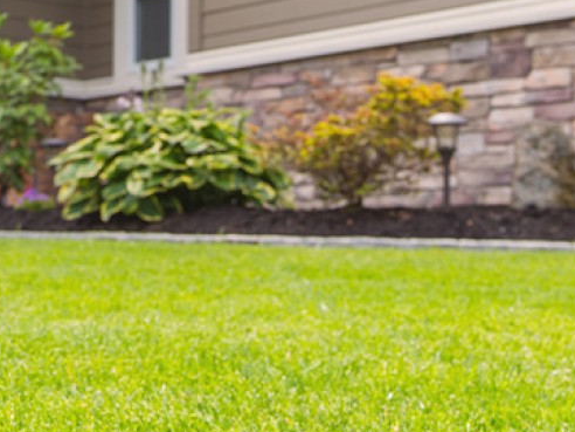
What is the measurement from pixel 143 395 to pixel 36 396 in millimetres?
178

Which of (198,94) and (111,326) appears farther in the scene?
(198,94)

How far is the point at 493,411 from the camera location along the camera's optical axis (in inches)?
75.2

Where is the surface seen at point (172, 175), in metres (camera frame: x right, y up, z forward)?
(-0.69, 0.25, 6.98)

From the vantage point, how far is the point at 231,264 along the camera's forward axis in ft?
15.2

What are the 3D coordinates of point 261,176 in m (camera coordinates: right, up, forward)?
(-0.17, 0.24, 7.20)

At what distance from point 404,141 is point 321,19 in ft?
6.17

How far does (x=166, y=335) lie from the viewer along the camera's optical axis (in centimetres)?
259

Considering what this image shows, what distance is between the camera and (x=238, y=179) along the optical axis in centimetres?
707

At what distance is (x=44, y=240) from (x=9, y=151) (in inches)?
86.8

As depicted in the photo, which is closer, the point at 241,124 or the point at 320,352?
the point at 320,352

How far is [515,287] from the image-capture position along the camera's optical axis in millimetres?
3915

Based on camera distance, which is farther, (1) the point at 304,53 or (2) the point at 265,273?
(1) the point at 304,53

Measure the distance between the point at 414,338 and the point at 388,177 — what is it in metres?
4.95

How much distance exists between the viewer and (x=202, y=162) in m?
6.96

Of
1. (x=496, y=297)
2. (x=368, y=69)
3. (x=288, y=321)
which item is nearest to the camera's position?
(x=288, y=321)

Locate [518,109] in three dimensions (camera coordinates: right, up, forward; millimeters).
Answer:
(1400, 652, 7416)

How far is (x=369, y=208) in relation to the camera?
23.3ft

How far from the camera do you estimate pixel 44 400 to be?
1844 mm

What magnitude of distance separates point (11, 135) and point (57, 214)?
3.19ft

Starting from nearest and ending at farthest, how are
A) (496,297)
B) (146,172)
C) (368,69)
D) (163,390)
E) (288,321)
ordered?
(163,390)
(288,321)
(496,297)
(146,172)
(368,69)

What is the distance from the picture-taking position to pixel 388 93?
22.3 ft

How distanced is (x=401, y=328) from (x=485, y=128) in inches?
193
